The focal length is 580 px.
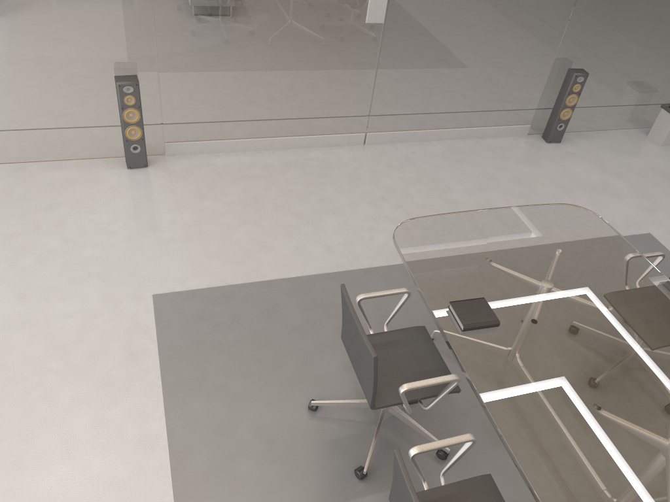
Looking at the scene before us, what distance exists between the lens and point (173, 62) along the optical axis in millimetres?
4197

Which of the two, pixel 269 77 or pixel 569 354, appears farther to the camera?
pixel 269 77

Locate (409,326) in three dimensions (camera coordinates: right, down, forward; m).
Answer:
(0.45, 0.46, 3.53)

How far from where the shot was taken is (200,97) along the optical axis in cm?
443

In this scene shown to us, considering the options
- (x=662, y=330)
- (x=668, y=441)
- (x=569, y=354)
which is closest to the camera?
(x=668, y=441)

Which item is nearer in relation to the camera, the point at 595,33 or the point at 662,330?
the point at 662,330

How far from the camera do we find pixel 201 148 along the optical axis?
4.70 metres

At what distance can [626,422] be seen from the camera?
2.28 meters

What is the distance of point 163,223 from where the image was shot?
401 centimetres

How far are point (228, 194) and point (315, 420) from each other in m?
2.03

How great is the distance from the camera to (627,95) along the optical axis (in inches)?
227

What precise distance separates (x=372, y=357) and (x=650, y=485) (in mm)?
1089

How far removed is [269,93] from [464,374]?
3.00 metres

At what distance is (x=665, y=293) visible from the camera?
9.56 ft

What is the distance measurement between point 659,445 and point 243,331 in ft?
6.95

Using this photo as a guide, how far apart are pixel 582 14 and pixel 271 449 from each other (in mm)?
4431

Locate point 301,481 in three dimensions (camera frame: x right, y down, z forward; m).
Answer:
(-0.16, 1.07, 2.70)

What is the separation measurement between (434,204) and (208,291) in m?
1.97

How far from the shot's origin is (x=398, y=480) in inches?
79.4

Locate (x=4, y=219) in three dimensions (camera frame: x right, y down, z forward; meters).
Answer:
(-2.19, -0.21, 3.85)

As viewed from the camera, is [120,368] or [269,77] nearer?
[120,368]

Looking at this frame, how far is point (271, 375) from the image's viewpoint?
314cm

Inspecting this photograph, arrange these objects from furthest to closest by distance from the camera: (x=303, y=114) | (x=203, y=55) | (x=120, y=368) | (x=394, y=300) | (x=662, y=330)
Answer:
(x=303, y=114) → (x=203, y=55) → (x=394, y=300) → (x=120, y=368) → (x=662, y=330)
